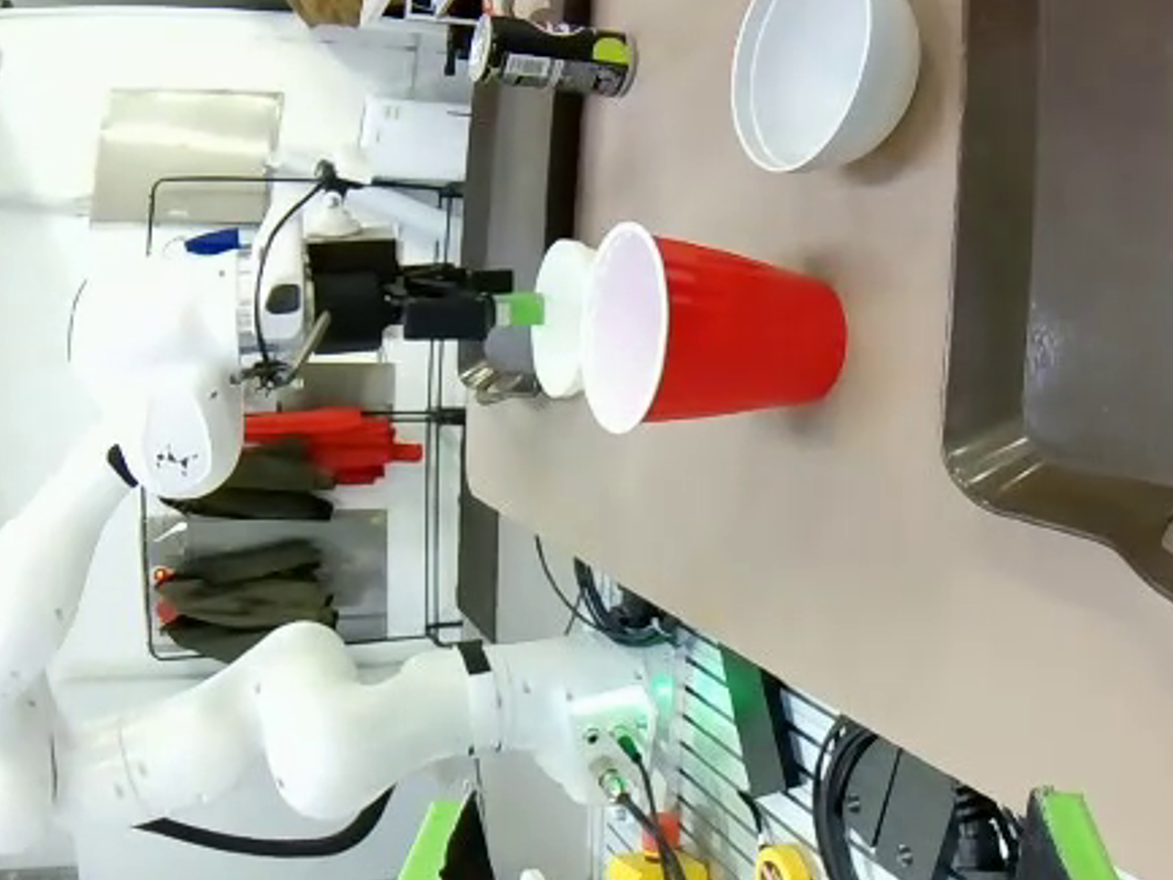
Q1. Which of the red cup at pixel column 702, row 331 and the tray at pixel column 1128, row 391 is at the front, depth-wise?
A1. the tray

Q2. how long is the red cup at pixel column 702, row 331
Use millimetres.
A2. about 128 millimetres

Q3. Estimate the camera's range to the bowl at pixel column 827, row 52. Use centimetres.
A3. about 45.7 centimetres

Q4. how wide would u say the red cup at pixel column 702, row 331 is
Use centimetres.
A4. about 7.6 centimetres

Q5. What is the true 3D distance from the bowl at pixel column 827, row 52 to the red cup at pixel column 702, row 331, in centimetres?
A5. about 17.5 centimetres

